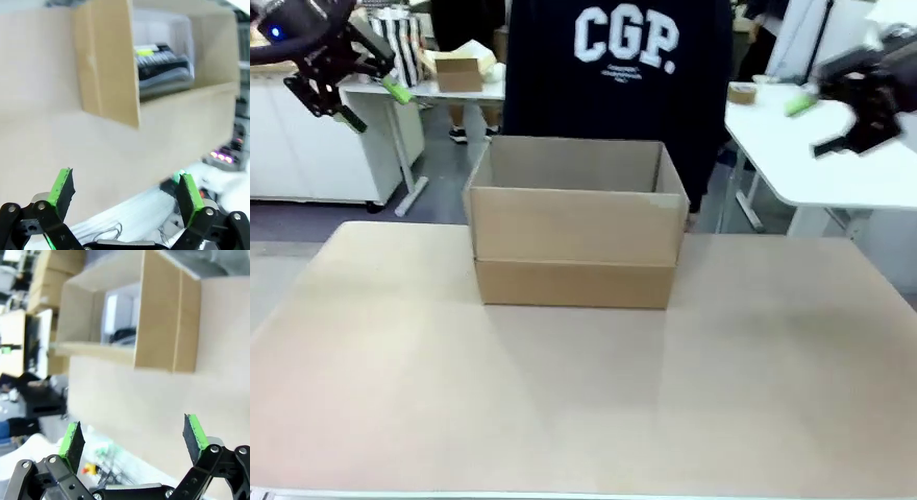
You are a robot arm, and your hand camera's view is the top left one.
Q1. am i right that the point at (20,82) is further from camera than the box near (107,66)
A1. yes

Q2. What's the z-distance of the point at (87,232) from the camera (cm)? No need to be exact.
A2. approximately 73 cm

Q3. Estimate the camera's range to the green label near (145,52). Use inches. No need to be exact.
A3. approximately 20 in

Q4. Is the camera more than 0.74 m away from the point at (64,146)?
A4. no

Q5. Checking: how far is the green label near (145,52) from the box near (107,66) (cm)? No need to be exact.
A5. approximately 23 cm

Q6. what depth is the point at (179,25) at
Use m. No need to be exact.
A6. approximately 0.54 m

